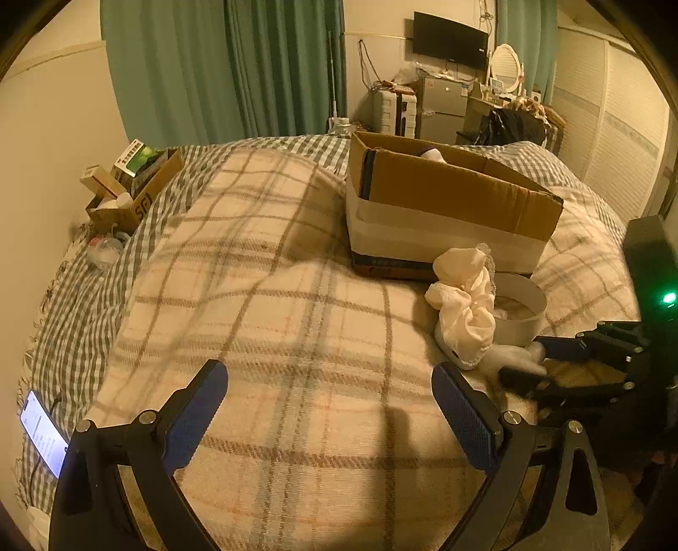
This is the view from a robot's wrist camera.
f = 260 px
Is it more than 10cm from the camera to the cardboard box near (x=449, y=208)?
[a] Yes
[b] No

[a] Yes

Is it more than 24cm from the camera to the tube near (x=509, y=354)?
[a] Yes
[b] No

[b] No

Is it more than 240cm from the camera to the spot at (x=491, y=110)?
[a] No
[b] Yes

[a] No

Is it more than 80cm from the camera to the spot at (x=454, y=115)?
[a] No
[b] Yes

[b] Yes

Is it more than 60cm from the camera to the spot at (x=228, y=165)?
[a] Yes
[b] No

[b] No

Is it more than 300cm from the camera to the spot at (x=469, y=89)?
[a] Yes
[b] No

[b] No

